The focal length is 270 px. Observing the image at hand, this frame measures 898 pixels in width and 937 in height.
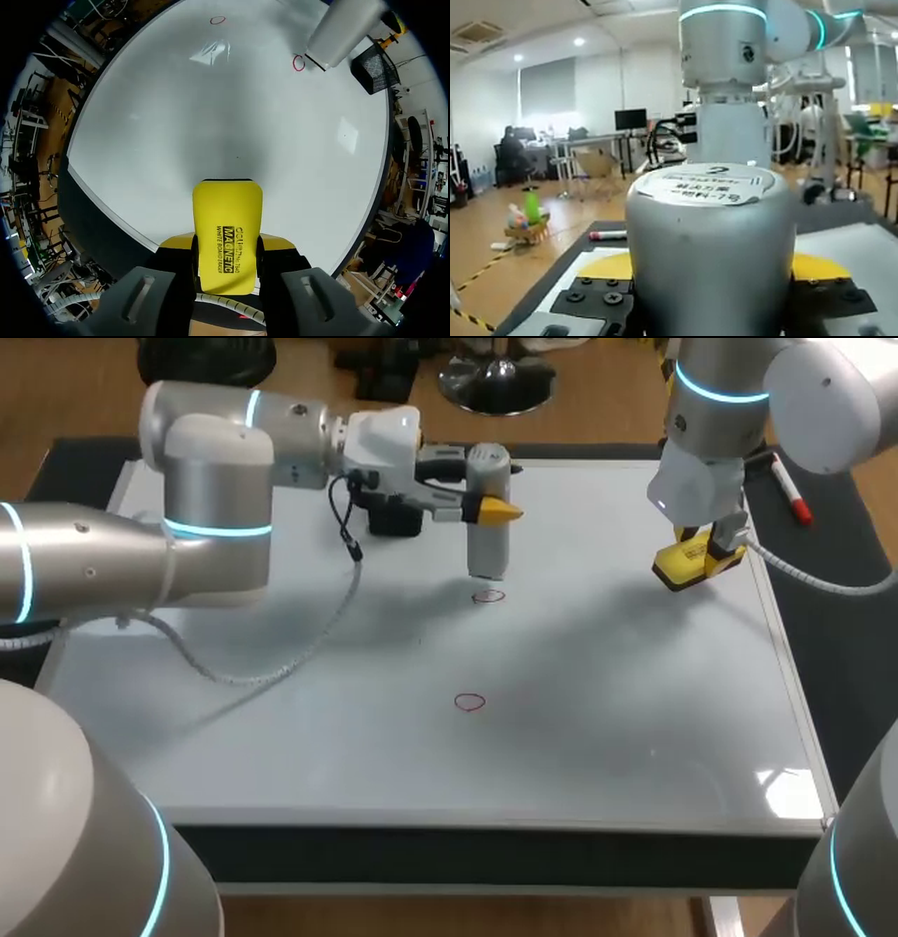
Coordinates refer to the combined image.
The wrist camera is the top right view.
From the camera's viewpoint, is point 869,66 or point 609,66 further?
point 609,66

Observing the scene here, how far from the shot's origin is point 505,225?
2671 millimetres

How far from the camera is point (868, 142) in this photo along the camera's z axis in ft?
5.706

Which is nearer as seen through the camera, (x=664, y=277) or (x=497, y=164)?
(x=664, y=277)

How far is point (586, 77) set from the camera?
4818 mm

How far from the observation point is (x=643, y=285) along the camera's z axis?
0.080 meters

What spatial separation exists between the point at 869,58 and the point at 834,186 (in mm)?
3346

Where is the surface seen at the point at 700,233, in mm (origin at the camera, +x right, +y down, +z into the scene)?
(6, 17, 66)

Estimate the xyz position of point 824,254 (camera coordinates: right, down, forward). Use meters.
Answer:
(0.242, 0.153, 0.374)

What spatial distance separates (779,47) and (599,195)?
3.800m

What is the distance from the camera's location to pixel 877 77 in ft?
11.382

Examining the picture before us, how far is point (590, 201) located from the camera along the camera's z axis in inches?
140.16

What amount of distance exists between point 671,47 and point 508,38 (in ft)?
10.184

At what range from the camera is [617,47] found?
15.462 feet

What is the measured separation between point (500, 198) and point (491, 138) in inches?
58.17

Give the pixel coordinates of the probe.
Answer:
(712, 207)

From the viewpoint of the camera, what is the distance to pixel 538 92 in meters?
4.796
